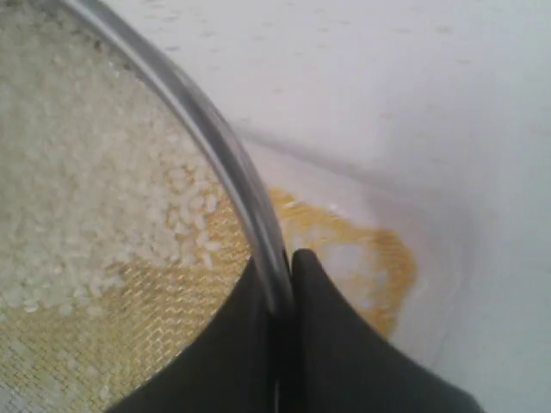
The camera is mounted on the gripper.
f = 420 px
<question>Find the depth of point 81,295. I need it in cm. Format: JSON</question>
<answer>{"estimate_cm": 14.7}</answer>
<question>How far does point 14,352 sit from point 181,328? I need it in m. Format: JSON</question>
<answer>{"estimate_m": 0.065}</answer>
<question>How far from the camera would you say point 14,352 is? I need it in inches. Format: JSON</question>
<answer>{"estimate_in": 6.1}</answer>
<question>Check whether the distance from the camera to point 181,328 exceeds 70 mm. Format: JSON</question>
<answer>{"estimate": true}</answer>
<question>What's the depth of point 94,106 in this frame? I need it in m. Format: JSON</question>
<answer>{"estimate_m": 0.134}</answer>
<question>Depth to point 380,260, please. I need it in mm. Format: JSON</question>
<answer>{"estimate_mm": 178}</answer>
